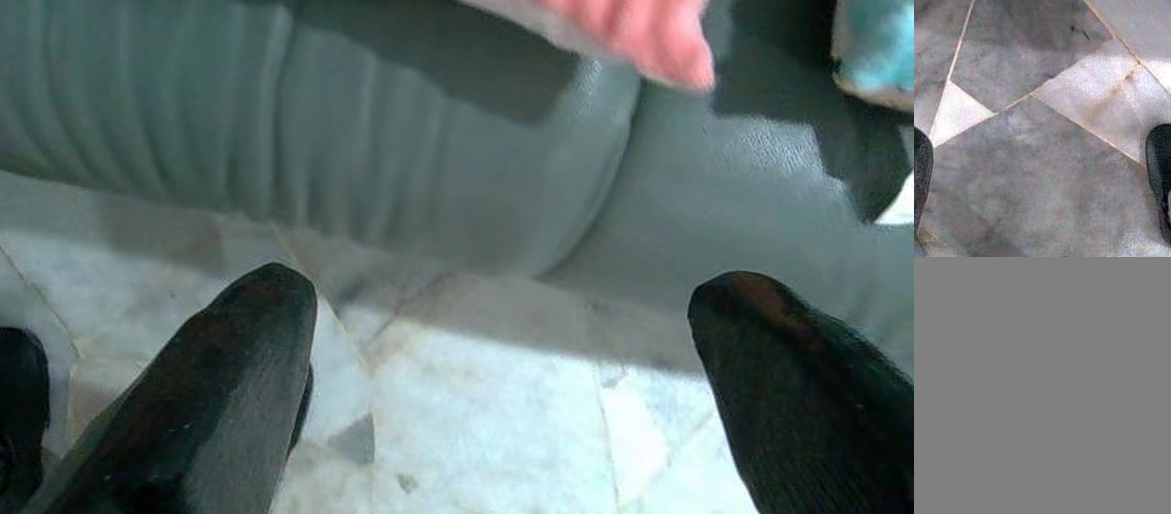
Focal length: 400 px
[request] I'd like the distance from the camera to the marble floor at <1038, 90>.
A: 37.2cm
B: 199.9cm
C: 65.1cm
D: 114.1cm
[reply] C
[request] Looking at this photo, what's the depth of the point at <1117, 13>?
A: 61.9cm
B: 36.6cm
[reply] A
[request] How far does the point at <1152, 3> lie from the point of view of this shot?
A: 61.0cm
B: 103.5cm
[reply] A
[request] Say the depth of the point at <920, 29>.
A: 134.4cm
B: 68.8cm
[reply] B
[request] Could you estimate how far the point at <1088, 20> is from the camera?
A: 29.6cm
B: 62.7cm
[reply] B
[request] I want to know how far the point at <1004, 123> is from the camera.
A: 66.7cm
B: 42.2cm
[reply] A
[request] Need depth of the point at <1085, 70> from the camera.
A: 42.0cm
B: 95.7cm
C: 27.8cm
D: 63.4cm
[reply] D
